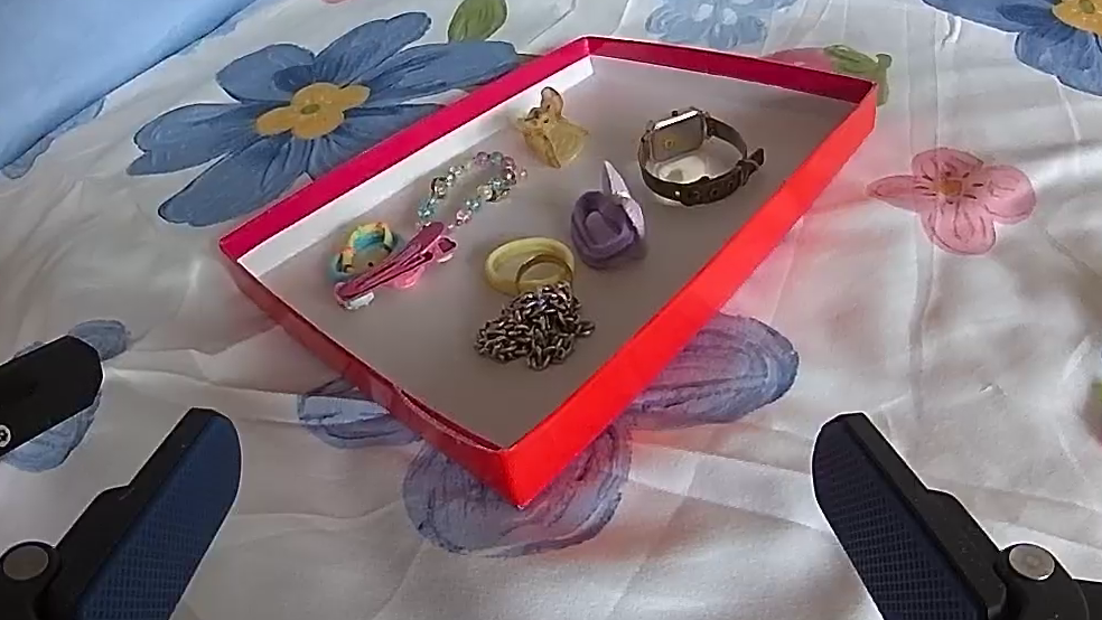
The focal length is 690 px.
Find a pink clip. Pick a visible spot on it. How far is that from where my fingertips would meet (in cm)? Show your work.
Where the fingertips would meet: pixel (527, 401), depth ~ 12.9 cm
Pink clip: pixel (429, 243), depth ~ 31.0 cm
Ahead = object depth - fingertip depth = 31.0 - 12.9 = 18.1 cm
Right of the fingertips ~ -4.3 cm
Down from the fingertips ~ -2.2 cm
Distance = sqrt(ahead**2 + right**2 + down**2) = sqrt(18.1**2 + (-4.3)**2 + (-2.2)**2) = 18.7 cm
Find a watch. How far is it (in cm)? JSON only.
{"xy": [672, 138], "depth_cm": 35.5}
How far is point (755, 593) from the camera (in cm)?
15.1
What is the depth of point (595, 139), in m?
0.391
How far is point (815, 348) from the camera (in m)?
0.227
